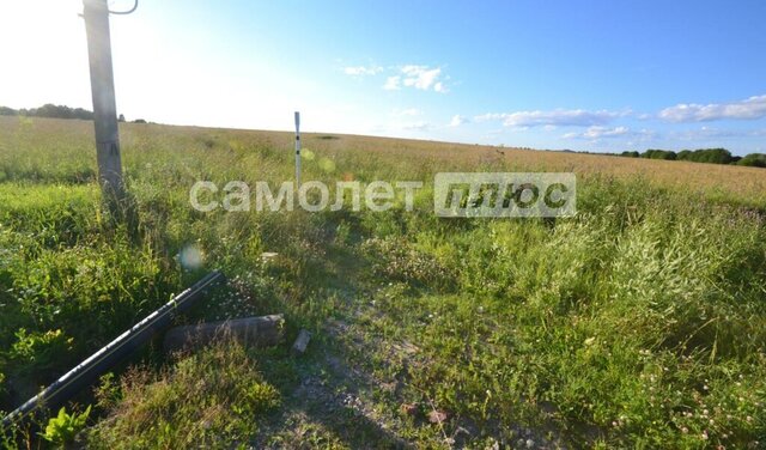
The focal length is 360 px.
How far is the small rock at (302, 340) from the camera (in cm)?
318.2
